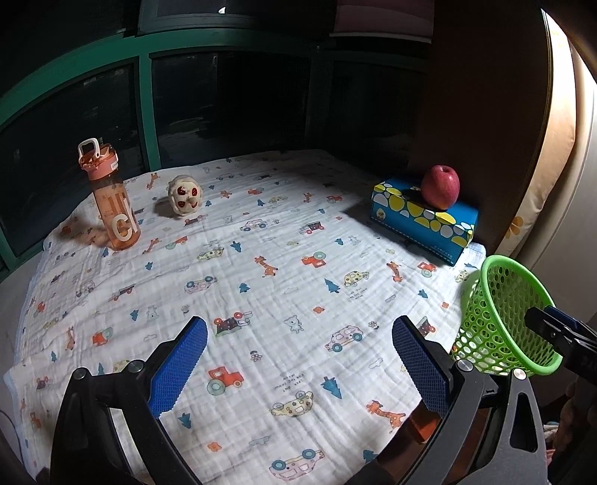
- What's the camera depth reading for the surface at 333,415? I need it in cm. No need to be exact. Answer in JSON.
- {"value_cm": 20}
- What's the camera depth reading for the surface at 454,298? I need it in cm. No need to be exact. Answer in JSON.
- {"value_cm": 32}
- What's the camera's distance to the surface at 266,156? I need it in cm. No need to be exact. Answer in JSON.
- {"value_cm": 74}
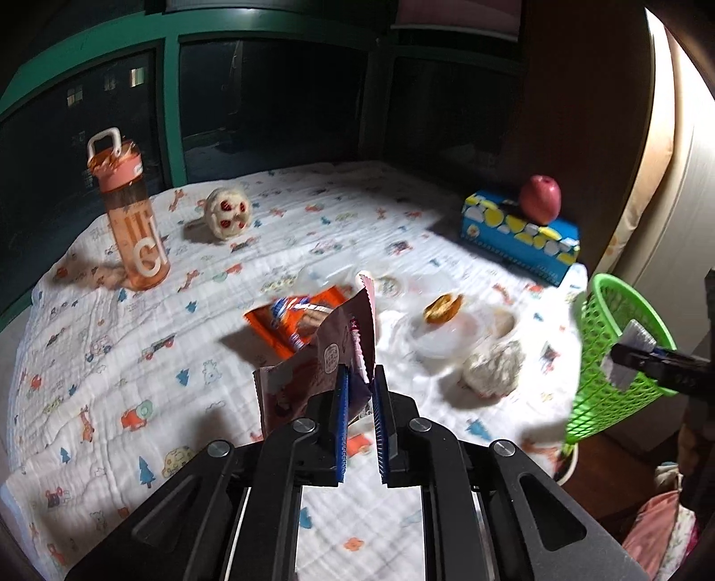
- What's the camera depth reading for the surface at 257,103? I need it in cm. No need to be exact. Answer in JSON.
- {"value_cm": 50}
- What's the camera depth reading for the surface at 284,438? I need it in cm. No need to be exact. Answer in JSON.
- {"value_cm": 7}
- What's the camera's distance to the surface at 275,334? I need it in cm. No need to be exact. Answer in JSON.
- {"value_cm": 25}
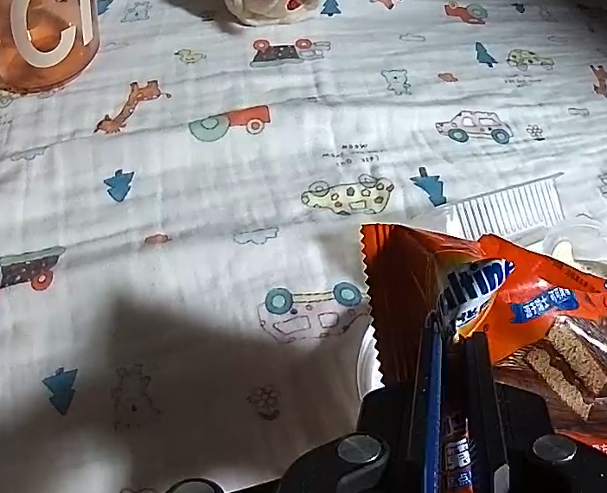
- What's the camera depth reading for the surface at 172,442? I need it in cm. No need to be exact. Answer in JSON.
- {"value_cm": 20}
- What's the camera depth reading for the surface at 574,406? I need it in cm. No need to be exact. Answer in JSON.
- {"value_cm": 12}
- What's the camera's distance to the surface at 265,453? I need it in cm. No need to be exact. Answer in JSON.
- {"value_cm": 20}
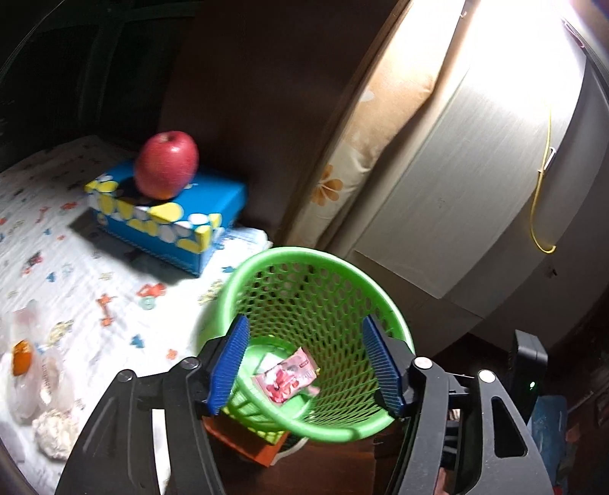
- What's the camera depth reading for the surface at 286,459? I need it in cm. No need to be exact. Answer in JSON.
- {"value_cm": 59}
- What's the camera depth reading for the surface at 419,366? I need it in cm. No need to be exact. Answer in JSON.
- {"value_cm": 7}
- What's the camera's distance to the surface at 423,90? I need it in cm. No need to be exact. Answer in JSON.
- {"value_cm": 44}
